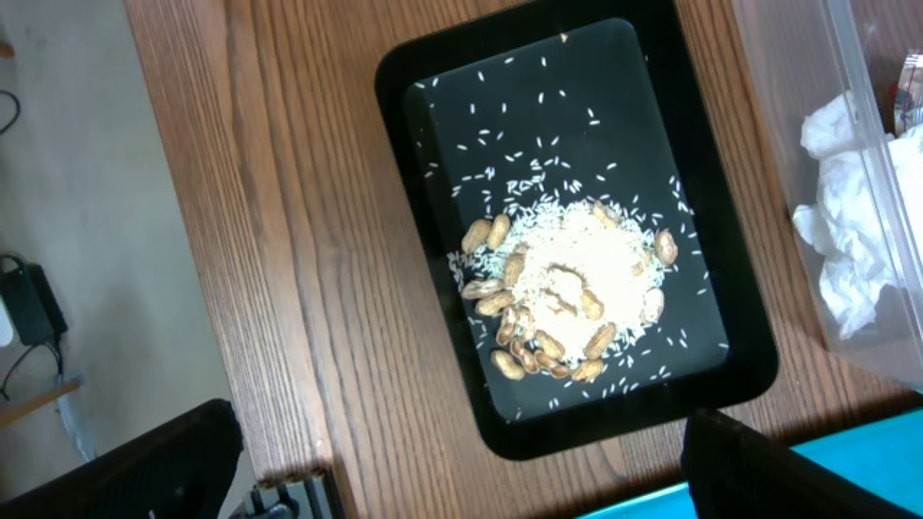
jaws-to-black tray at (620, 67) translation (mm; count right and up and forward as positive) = [+108, +51, +272]
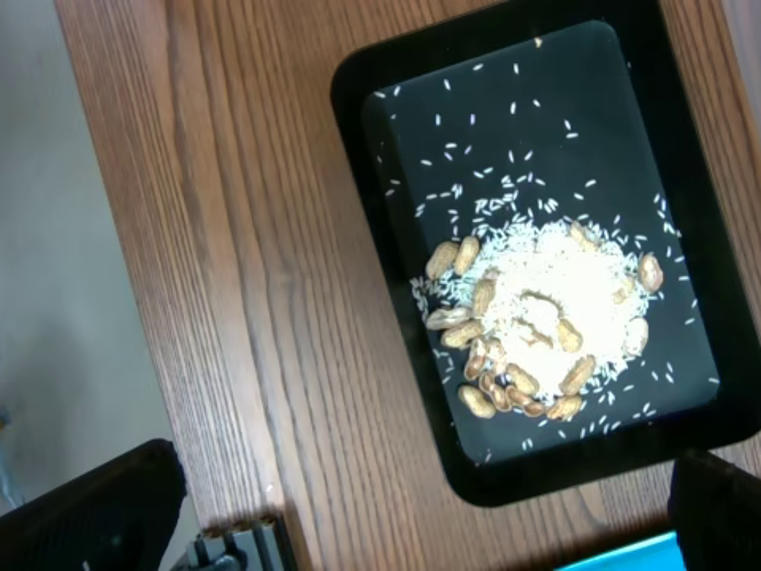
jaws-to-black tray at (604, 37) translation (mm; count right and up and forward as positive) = [+109, +72, +282]
